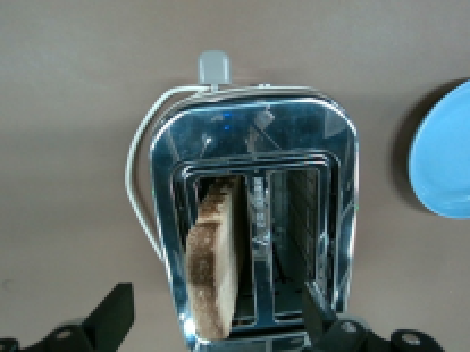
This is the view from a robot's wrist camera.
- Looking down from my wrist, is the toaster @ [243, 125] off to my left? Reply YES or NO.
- NO
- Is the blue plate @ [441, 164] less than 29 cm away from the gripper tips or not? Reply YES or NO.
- NO
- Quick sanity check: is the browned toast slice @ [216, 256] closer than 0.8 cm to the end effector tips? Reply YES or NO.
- NO
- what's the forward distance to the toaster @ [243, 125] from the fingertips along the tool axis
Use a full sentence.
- The toaster @ [243, 125] lies ahead of the gripper tips, along the gripper axis, by 3.1 cm.
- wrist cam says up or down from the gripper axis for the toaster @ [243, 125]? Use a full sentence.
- From the wrist cam's viewpoint, getting the tool on the toaster @ [243, 125] means going up.
